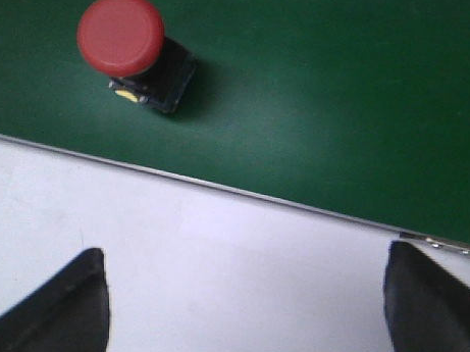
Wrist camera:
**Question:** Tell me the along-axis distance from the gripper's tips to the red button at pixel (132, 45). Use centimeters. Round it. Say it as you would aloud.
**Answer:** eleven centimetres

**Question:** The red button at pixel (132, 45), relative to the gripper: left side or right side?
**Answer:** left

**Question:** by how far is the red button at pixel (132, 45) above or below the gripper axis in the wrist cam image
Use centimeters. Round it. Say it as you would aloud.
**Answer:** four centimetres up

